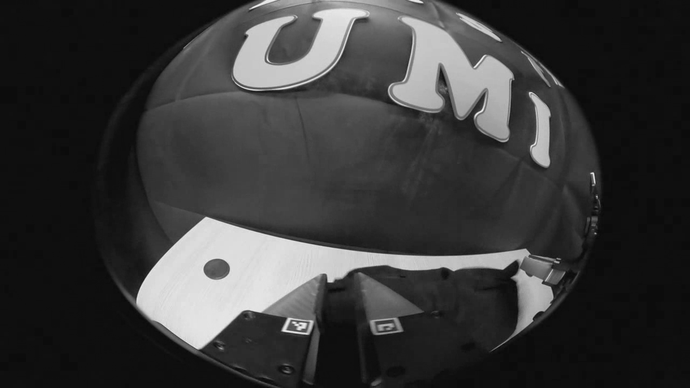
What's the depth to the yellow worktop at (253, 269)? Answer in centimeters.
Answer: 23.1 centimetres
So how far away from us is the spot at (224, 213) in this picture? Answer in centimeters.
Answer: 33.9 centimetres
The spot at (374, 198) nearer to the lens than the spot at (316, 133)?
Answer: nope
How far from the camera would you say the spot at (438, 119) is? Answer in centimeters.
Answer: 24.9 centimetres
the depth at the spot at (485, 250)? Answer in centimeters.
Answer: 43.2 centimetres
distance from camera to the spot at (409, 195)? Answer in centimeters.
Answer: 32.4 centimetres
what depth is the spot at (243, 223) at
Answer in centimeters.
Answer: 35.3 centimetres
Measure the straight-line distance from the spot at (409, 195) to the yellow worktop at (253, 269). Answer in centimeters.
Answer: 32.8 centimetres
